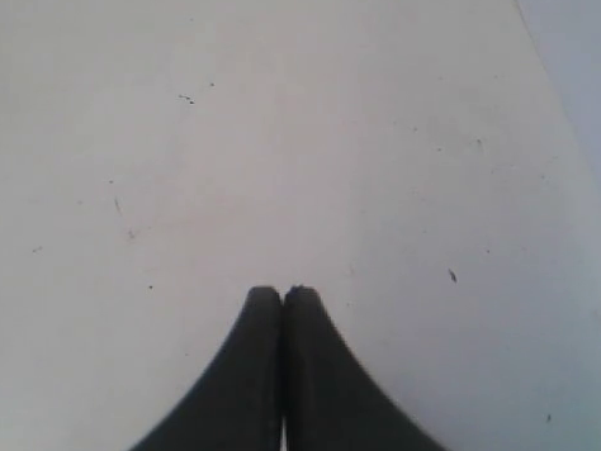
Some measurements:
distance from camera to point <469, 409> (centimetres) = 24
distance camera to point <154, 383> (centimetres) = 23
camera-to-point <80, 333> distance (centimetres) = 23
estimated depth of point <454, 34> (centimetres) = 35
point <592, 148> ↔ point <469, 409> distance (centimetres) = 15
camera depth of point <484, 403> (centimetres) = 24
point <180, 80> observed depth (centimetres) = 30
